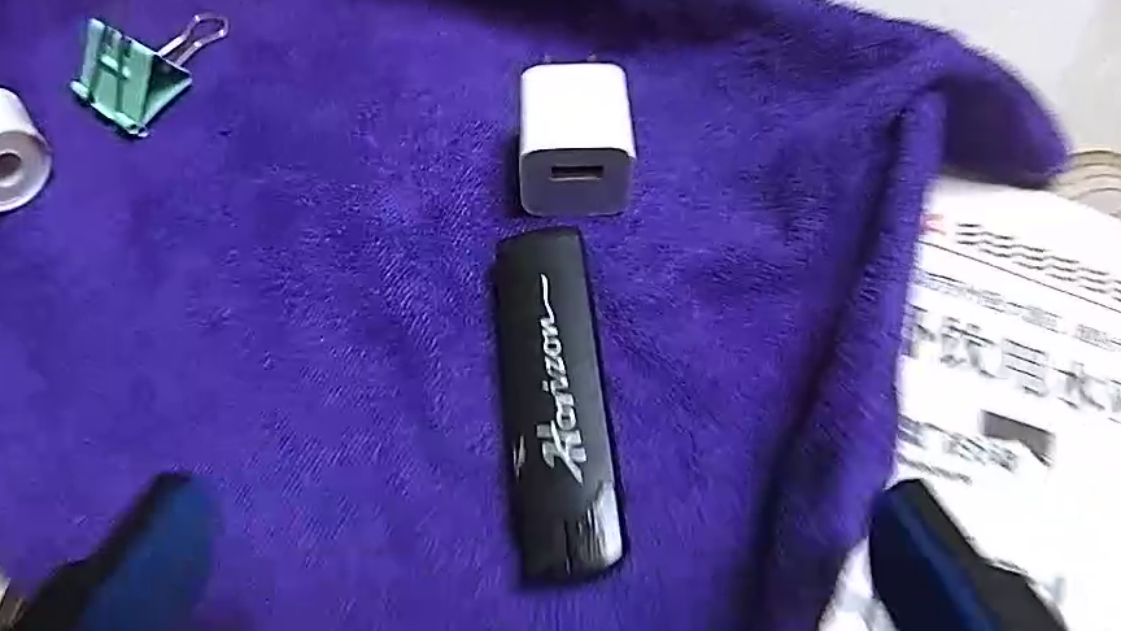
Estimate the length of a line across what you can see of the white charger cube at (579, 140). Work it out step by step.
Real span ≈ 2.7 cm
Opposite edges: (519, 140), (635, 140)
Span in the image = 635 − 519 = 116 px
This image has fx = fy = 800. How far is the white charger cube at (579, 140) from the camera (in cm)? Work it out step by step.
Depth = focal length × real span ÷ span in the image = 800 × 2.7 ÷ 116 = 18.6 cm
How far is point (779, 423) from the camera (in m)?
0.165
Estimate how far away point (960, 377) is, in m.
0.177
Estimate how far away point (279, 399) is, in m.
0.176
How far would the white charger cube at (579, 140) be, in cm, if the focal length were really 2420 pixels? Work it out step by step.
Depth = focal length × real span ÷ span in the image = 2420 × 2.7 ÷ 116 = 56.3 cm
